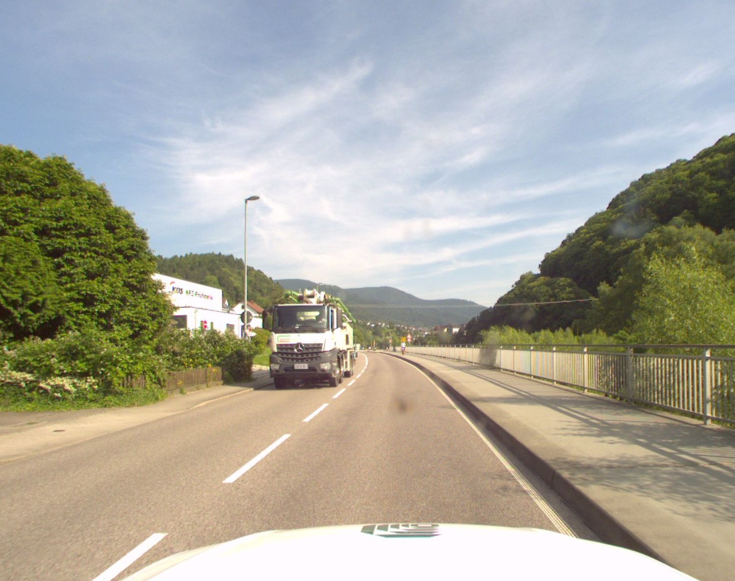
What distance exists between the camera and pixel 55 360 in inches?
499

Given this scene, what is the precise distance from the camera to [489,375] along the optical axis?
59.8 ft

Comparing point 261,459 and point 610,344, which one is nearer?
point 261,459

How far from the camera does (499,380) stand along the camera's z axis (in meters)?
16.0

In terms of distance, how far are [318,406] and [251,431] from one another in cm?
348

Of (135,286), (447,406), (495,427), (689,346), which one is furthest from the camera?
(135,286)

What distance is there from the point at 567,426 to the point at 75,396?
1201 cm

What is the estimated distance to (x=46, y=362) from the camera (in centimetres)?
1265

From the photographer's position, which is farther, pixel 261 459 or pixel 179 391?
pixel 179 391

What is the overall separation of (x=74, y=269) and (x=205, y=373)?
5443mm

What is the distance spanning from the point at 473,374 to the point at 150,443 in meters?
14.0

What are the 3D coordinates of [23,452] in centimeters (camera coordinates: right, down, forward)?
(-526, 248, 742)

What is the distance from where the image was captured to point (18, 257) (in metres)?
15.3

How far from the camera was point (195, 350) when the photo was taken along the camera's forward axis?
2018cm

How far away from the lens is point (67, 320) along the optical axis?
52.3 feet

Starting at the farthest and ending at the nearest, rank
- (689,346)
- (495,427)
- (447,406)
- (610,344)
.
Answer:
(447,406)
(610,344)
(689,346)
(495,427)

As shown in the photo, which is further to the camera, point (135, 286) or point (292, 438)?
point (135, 286)

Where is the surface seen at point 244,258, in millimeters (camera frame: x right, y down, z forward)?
(-5383, -1322, 21820)

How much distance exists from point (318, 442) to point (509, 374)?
12915 mm

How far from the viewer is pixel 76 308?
52.6 ft

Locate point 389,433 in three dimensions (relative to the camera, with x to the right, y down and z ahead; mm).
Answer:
(397, 2467, 8104)

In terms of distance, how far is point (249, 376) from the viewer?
21331 mm

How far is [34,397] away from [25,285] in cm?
365
